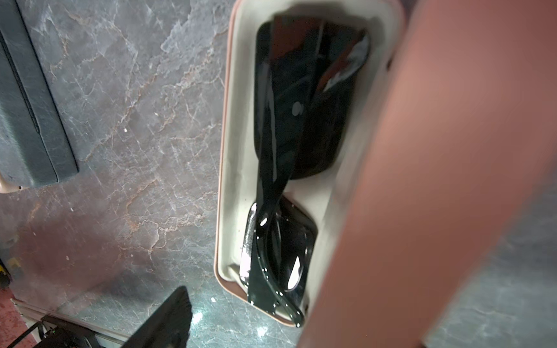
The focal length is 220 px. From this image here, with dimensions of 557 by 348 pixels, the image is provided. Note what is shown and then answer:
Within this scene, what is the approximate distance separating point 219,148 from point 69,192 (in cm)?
21.8

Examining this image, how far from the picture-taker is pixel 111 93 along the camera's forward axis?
0.516 feet

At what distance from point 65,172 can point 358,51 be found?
0.262 metres

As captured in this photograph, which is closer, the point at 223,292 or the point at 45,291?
the point at 223,292

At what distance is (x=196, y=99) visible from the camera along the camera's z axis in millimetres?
131

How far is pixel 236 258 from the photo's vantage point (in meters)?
0.159

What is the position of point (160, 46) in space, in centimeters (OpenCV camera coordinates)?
(-7.1, -7.1, 12.9)

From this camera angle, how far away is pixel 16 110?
16.8 cm

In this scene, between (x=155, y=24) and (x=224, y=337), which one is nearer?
(x=155, y=24)

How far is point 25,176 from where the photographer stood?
0.179 m

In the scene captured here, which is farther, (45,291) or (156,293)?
(45,291)

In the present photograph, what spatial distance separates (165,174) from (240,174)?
0.066m

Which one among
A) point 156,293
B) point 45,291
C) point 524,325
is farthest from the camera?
point 45,291

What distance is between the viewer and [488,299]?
0.337 feet

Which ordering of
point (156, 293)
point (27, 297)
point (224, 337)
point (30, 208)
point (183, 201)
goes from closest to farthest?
point (183, 201)
point (224, 337)
point (156, 293)
point (30, 208)
point (27, 297)

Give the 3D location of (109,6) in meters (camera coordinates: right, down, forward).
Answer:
(-0.107, -0.098, 0.135)

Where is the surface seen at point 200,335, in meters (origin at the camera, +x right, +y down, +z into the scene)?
(-0.079, 0.151, 0.212)

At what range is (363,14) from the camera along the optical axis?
3.39 inches

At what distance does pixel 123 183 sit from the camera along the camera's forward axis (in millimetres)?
185

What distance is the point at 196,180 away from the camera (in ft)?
0.495

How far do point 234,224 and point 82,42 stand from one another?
0.165 m

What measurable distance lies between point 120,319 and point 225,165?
11.55 inches

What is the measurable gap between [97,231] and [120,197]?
77 mm
